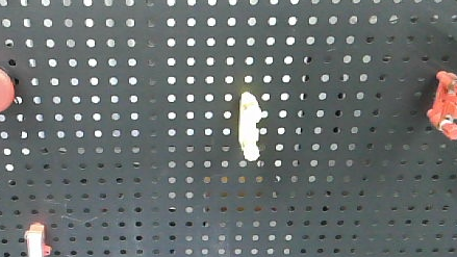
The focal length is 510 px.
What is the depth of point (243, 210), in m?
0.474
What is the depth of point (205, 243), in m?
0.492
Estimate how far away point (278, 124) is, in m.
0.438
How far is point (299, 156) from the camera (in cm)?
45.1
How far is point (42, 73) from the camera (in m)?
0.412
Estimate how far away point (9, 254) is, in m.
0.493
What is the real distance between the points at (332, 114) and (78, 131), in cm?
21.7
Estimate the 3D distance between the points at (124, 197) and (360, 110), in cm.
22.1
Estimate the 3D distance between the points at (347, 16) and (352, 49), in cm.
2.8
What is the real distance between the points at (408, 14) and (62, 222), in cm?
34.4
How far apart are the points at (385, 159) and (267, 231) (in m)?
0.125
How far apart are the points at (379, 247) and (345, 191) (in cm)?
7.5
